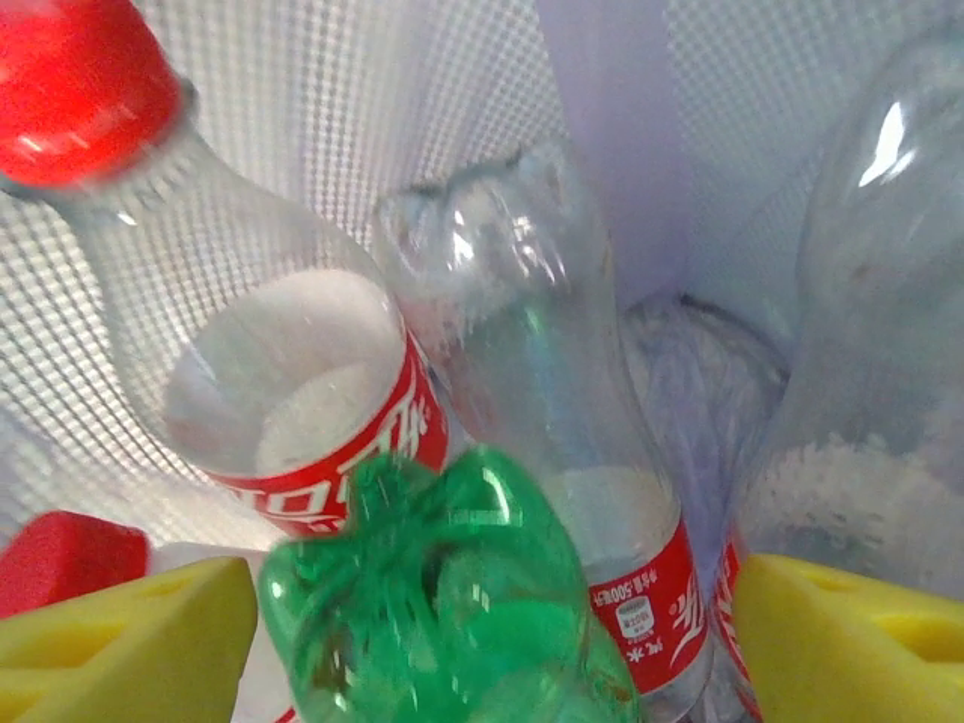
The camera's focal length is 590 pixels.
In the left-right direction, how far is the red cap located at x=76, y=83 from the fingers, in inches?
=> left: 2.1 inches
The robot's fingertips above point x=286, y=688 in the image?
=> yes
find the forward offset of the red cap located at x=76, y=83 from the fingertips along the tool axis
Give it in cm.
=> 1.4 centimetres
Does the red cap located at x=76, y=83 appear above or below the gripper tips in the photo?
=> above
